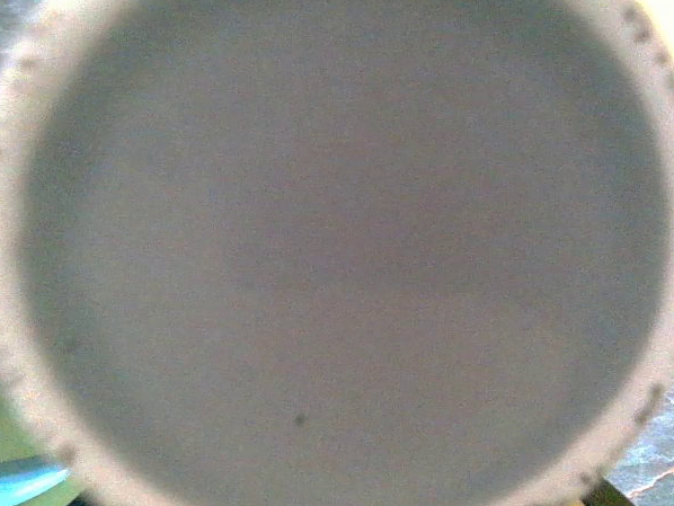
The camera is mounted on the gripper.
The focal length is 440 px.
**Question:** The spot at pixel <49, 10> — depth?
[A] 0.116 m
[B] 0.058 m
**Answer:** [A]

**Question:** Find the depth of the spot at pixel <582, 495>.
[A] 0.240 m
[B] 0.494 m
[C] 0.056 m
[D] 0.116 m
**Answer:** [C]

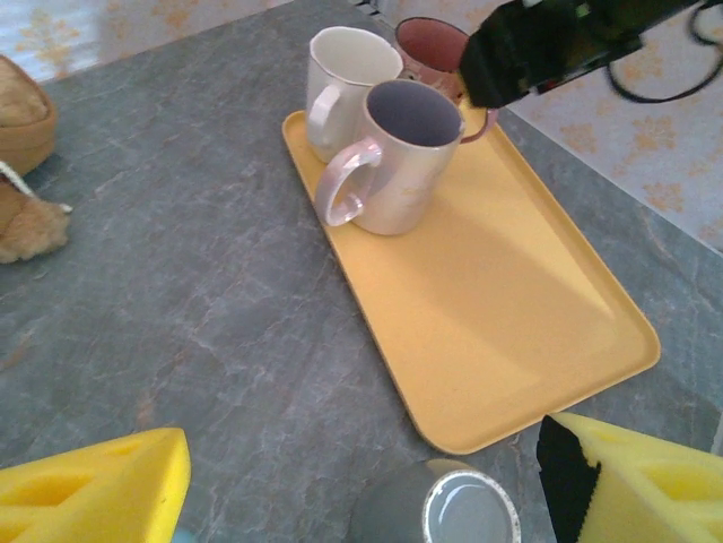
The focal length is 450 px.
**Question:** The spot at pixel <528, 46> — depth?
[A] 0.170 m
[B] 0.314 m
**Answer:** [B]

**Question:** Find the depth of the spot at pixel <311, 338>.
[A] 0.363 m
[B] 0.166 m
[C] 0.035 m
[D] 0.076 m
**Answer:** [A]

